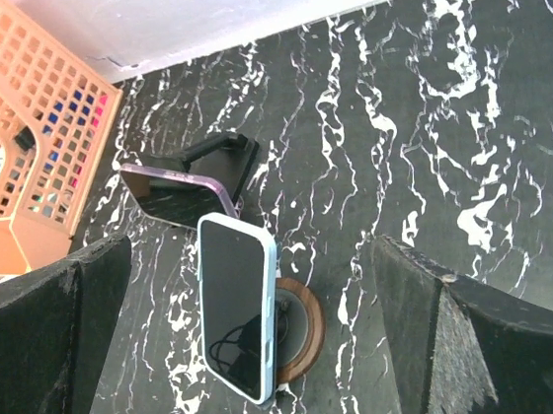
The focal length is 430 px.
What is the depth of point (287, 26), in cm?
57.1
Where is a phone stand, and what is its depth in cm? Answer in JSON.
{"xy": [220, 158], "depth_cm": 51.5}
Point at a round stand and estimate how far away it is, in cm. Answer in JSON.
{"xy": [301, 325], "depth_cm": 37.2}
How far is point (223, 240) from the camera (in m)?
0.33
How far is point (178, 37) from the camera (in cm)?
64.5
